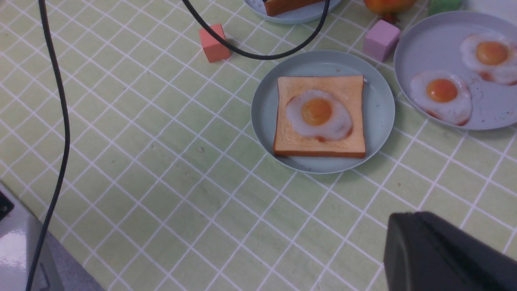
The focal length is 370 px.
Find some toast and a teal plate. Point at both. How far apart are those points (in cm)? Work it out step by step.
Toast: pixel (293, 144), depth ≈ 47.2 cm
Teal plate: pixel (318, 63), depth ≈ 53.5 cm
Gap in the image plane ≈ 12.7 cm
Depth gap = 53.5 − 47.2 = 6.3 cm
Straight-line distance = √(gap in the image plane² + depth gap²) = √(12.7² + 6.3²) = 14.2 cm
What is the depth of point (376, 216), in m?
0.440
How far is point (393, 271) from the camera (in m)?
0.092
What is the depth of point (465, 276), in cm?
8.2
